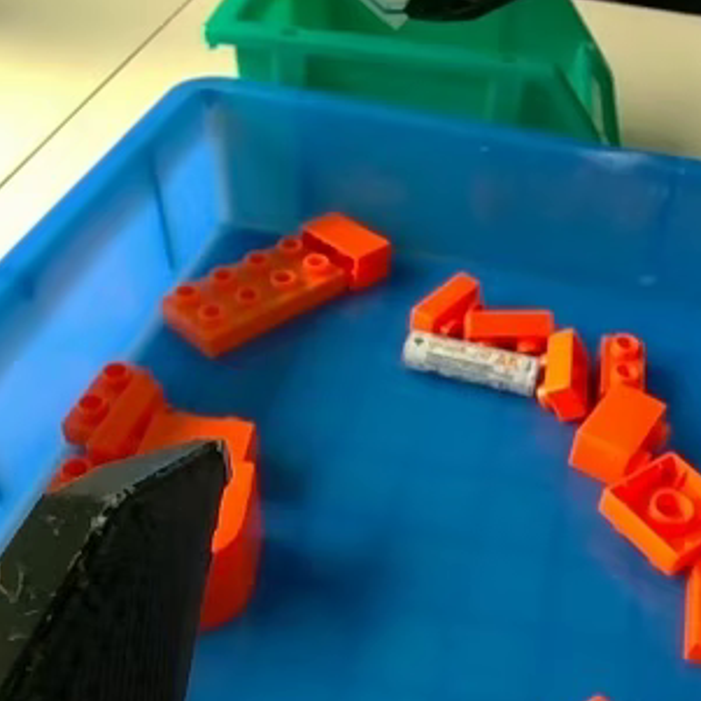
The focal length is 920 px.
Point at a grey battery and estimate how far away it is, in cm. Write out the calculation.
Location: (448, 357)
Edge pixels: (403, 347), (537, 378)
Apparent size = √((537 - 403)² + (378 - 347)²) = 138 px
Real size ≈ 4.5 cm
Depth = focal length × real size / apparent size = 920 × 4.5 / 138 = 30.0 cm
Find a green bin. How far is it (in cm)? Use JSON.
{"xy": [520, 66], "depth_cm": 33.9}
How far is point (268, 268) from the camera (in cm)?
32.9
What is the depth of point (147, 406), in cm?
26.7
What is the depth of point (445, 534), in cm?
26.2
